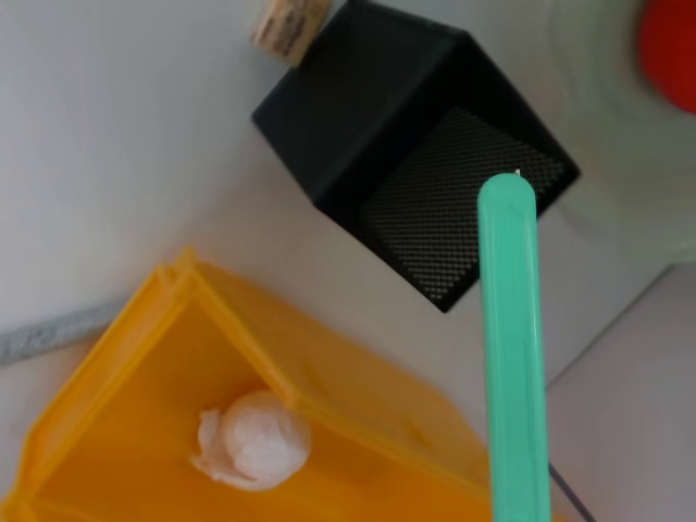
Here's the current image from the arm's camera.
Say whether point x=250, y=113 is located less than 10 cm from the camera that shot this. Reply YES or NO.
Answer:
NO
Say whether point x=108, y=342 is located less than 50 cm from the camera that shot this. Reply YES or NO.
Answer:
YES
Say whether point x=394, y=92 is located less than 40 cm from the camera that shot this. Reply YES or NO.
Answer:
YES
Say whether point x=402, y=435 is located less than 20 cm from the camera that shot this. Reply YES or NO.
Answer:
NO
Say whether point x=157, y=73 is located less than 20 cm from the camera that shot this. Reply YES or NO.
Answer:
NO
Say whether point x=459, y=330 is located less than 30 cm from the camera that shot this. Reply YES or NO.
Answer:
NO
